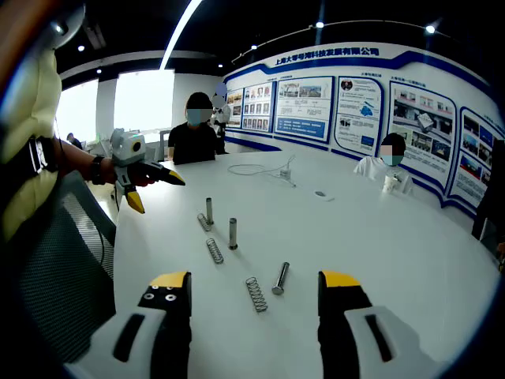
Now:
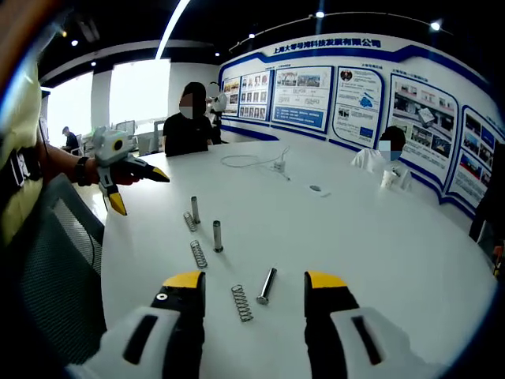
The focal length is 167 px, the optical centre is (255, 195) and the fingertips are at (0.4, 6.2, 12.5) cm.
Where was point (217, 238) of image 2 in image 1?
[232, 235]
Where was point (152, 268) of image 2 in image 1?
[167, 264]
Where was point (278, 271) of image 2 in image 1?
[290, 265]
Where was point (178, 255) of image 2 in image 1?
[194, 252]
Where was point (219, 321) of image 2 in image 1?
[233, 312]
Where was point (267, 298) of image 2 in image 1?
[283, 288]
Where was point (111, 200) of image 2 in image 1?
[129, 198]
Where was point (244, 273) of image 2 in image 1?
[258, 268]
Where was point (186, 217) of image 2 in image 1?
[200, 218]
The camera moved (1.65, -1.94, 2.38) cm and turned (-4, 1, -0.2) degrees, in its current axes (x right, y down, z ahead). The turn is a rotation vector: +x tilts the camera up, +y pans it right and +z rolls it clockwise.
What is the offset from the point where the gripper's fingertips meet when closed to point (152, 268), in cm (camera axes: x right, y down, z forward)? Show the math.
Match in image 1: (167, 264)
Lens distortion: too large to triangulate
Depth by eye ~ 20.7 cm
Right of the camera ~ -16.1 cm
Down from the camera ~ 11.4 cm
Offset = (right, down, depth) - fingertips = (-16.1, 11.4, 20.7) - (0.4, 6.2, 12.5) = (-16.5, 5.2, 8.2) cm
Between the fingers? no
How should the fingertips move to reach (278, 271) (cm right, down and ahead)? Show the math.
Match in image 1: (290, 265)
Lens distortion: small
Without the rotation = (290, 265) rotated by (4, -1, 0.2) degrees = (286, 252)
Parallax in y = 252 - 271 = -19 px
Pixels from centre = 252 - 195 = 57 px
Depth = (focal length * move down - pixels from centre * move ahead) / parallax = (167 * (-1.94) - 57 * 2.38) / (-19) = (-323.98 - 135.66) / (-19) = -459.64 / (-19) = 24.2 cm
Right of the camera ~ 3.7 cm
Down from the camera ~ 11.9 cm
Offset = (right, down, depth) - fingertips = (3.7, 11.9, 24.2) - (0.4, 6.2, 12.5) = (3.3, 5.7, 11.7) cm
Between the fingers? no
